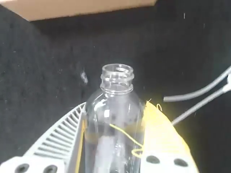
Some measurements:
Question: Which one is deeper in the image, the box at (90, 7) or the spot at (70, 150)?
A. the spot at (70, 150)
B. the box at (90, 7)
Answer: B

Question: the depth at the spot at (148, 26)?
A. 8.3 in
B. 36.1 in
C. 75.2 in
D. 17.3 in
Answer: A

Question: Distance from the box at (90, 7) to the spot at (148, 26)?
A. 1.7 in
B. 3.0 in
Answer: B

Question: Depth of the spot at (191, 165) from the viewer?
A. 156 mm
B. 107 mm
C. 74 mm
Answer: C

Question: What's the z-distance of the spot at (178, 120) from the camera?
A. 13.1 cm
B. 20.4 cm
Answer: B

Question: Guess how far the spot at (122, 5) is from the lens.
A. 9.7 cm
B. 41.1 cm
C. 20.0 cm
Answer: C

